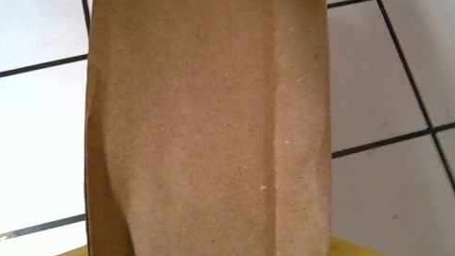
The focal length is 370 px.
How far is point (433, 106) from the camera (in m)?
0.242
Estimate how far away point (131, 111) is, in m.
0.069
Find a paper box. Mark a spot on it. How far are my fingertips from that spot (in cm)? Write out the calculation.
Where the fingertips would meet: pixel (210, 249), depth ≈ 9.3 cm
Paper box: pixel (207, 98), depth ≈ 7.0 cm
Ahead = object depth - fingertip depth = 7.0 - 9.3 = -2.3 cm
Right of the fingertips ≈ -0.1 cm
Down from the fingertips ≈ -3.7 cm
Distance = √(ahead² + right² + down²) = √((-2.3)² + (-0.1)² + (-3.7)²) = 4.4 cm
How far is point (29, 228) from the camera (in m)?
0.215
